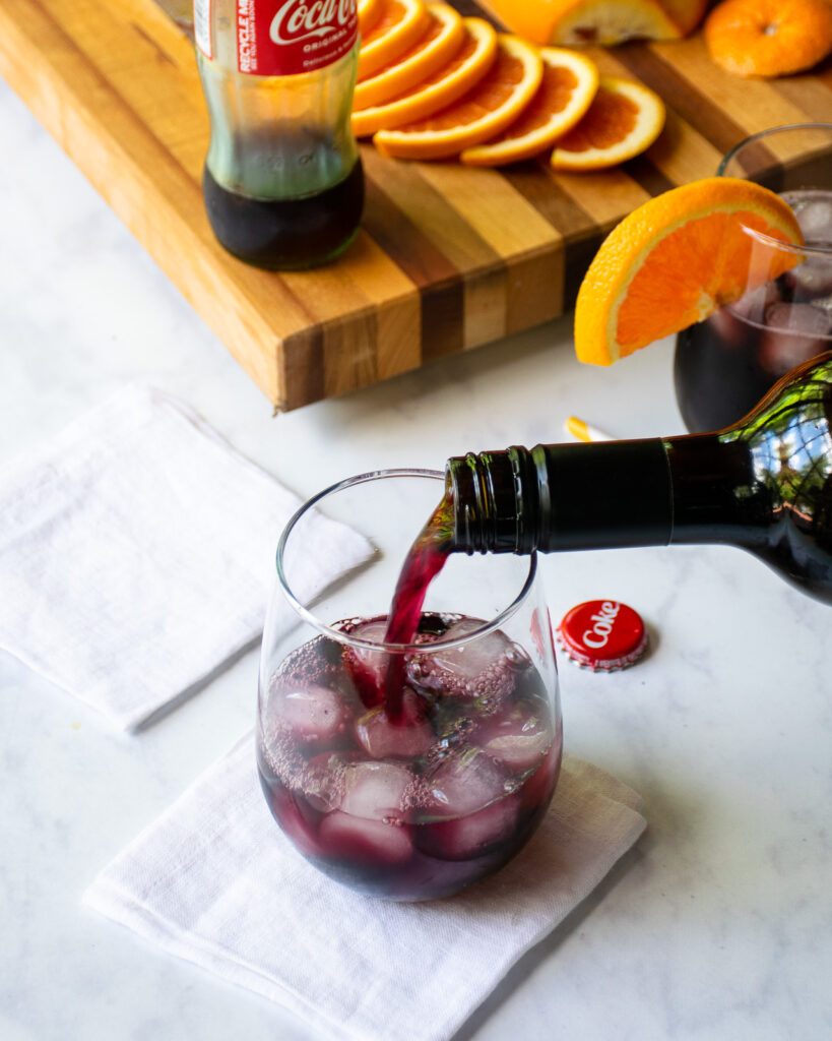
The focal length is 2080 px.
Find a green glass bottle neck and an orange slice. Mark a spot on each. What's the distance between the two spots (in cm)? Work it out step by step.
Green glass bottle neck: pixel (606, 496), depth ≈ 59.1 cm
Orange slice: pixel (680, 264), depth ≈ 75.0 cm
Gap across the image ≈ 9.5 cm
Depth gap = 75.0 − 59.1 = 15.9 cm
Total distance = √(gap across the image² + depth gap²) = √(9.5² + 15.9²) = 18.5 cm
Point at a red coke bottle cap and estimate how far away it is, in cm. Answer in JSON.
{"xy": [603, 635], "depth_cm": 73.6}
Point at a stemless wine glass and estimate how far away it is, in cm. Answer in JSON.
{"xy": [441, 694], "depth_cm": 62.3}
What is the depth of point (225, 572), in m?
0.76
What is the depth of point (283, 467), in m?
0.82
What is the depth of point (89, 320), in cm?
88.7
